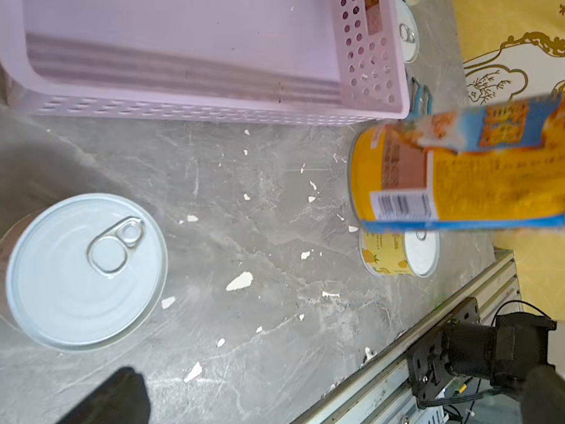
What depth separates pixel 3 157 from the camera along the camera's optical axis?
0.828 feet

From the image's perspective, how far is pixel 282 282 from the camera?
0.382 m

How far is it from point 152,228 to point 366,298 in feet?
0.939

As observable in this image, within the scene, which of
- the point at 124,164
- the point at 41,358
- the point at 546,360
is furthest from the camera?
the point at 546,360

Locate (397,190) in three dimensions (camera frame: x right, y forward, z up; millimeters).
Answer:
(64, 214, 12)

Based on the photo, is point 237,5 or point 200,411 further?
point 237,5

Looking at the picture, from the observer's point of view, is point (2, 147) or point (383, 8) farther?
point (383, 8)

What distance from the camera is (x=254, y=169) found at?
1.207 feet

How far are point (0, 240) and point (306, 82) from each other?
0.289 m

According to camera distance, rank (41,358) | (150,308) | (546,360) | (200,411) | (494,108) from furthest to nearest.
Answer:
(546,360) > (200,411) > (41,358) > (150,308) > (494,108)

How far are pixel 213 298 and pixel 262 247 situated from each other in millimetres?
60

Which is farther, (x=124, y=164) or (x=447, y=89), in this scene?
(x=447, y=89)

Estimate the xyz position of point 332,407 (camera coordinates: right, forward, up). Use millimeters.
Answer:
(52, 410, -177)

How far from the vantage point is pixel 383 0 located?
1.295ft

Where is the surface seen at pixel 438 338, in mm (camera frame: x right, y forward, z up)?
(211, 531, -156)

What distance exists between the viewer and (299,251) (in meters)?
0.398

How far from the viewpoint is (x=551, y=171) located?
16.7cm

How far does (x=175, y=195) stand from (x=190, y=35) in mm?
127

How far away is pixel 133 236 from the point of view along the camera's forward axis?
0.786 ft

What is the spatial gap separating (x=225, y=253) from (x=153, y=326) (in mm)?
74

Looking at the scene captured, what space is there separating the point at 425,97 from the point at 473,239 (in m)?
0.246

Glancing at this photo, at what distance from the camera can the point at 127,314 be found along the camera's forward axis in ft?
0.771

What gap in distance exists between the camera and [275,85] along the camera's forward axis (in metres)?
0.390
